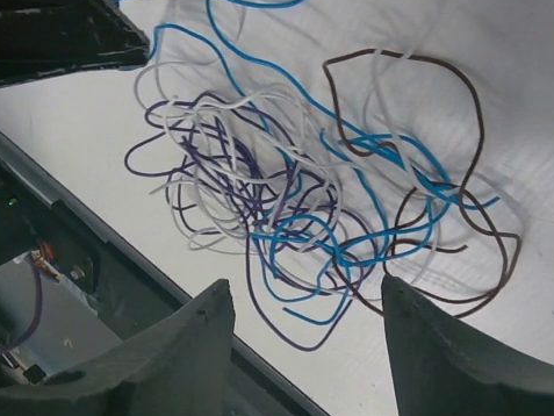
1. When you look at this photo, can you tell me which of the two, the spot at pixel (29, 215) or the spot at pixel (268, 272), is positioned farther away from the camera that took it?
spot at pixel (29, 215)
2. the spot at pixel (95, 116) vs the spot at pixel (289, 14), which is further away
spot at pixel (95, 116)
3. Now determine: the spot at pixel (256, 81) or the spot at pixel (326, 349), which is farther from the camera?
spot at pixel (326, 349)
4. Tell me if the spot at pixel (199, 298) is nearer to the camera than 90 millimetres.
Nope
